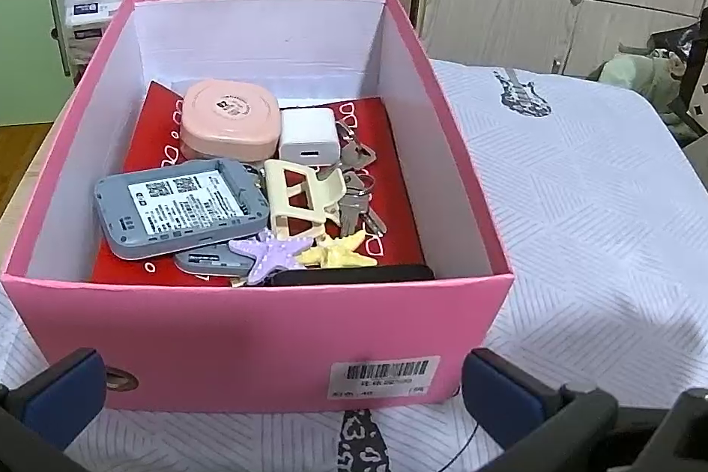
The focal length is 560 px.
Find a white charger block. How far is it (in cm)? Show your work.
Location: (309, 135)
Edges: (280, 137), (339, 137)
Size in pixels = 339 − 280 = 59 px
Actual size ≈ 4.3 cm
Distance = focal length × actual size ÷ size in pixels = 560 × 4.3 ÷ 59 = 40.8 cm
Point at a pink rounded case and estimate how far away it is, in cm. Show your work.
Location: (231, 119)
Edges: (181, 117), (281, 125)
Size in pixels = √((281 − 181)² + (125 − 117)²) = 100 px
Actual size ≈ 7.4 cm
Distance = focal length × actual size ÷ size in pixels = 560 × 7.4 ÷ 100 = 41.4 cm
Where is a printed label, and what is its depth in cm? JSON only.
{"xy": [180, 209], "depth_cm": 33.0}
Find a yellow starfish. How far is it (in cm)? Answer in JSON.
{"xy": [338, 252], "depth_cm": 33.7}
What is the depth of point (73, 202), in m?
0.289
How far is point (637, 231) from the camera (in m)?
0.377
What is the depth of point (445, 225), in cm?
29.6
